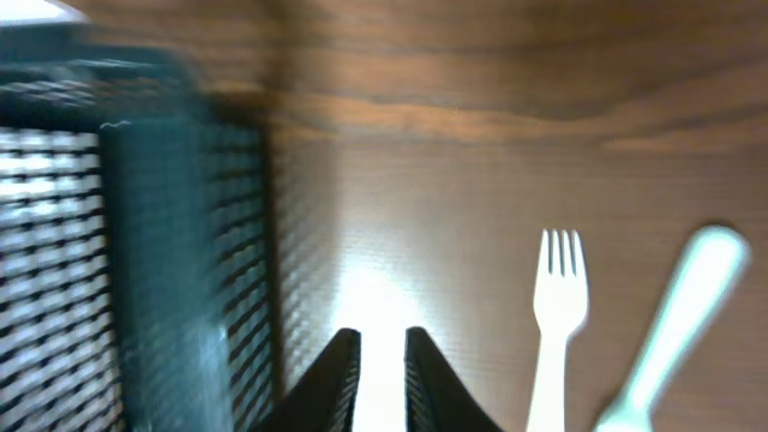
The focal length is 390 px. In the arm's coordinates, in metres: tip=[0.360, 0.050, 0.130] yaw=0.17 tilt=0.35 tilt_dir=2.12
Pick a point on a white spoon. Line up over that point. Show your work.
White spoon: at (715, 253)
Spot straight below the gripper: (413, 248)
Gap right in the picture ≈ 0.163 m
Gap up in the picture ≈ 0.002 m
Picture right, in the arm's axes = (cos(yaw), sin(yaw)) = (cos(0.17), sin(0.17)) = (0.986, 0.169)
Picture up, in the arm's axes = (-sin(yaw), cos(yaw)) = (-0.169, 0.986)
Move = gap right * picture right + gap up * picture up = 0.163 * (0.986, 0.169) + 0.002 * (-0.169, 0.986) = (0.160, 0.030) m
New position = tip + move = (0.360, 0.050) + (0.160, 0.030) = (0.520, 0.080) m
Length of the move = sqrt(0.160^2 + 0.030^2) = 0.163 m
Lined up already (within 0.02 m)? 0.163 >= 0.02, so no
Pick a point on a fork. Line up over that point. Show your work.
Fork: at (561, 293)
Spot straight below the gripper: (413, 248)
Gap right in the picture ≈ 0.085 m
Gap up in the picture ≈ -0.024 m
Picture right, in the arm's axes = (cos(yaw), sin(yaw)) = (cos(0.17), sin(0.17)) = (0.986, 0.169)
Picture up, in the arm's axes = (-sin(yaw), cos(yaw)) = (-0.169, 0.986)
Move = gap right * picture right + gap up * picture up = 0.085 * (0.986, 0.169) + (-0.024) * (-0.169, 0.986) = (0.088, -0.009) m
New position = tip + move = (0.360, 0.050) + (0.088, -0.009) = (0.448, 0.041) m
Length of the move = sqrt(0.088^2 + (-0.009)^2) = 0.088 m
Lined up already (within 0.02 m)? 0.088 >= 0.02, so no
